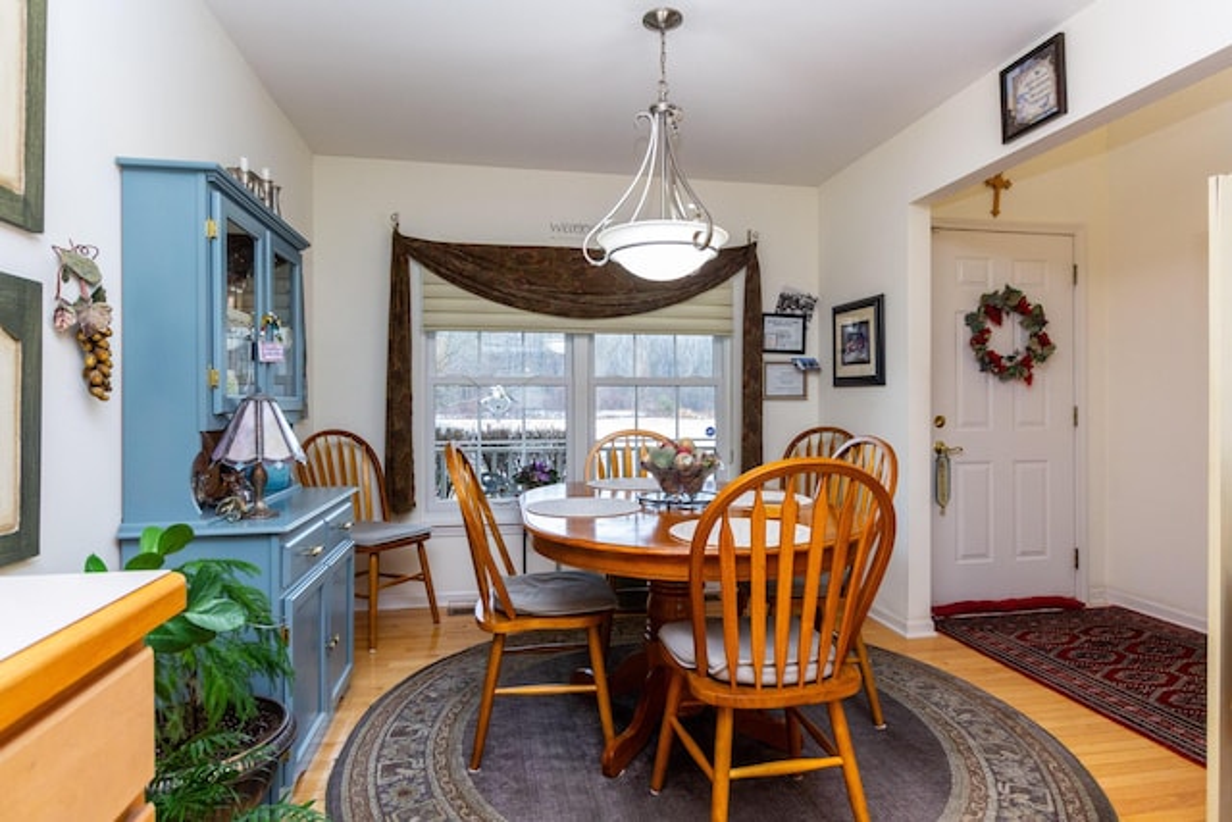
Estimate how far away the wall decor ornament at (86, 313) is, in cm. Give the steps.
Edges: (91, 245), (91, 395)
Physical size ≈ 34.2 cm
Apparent size = 395 - 245 = 150 px
Focal length ≈ 670 px
Distance from the camera = focal length · physical size / apparent size = 670 · 34.2 / 150 = 152.8 cm
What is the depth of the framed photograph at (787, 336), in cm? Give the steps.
Edges: (763, 333), (806, 333)
Physical size ≈ 25.7 cm
Apparent size = 806 - 763 = 43 px
Distance from the camera = focal length · physical size / apparent size = 670 · 25.7 / 43 = 400.4 cm
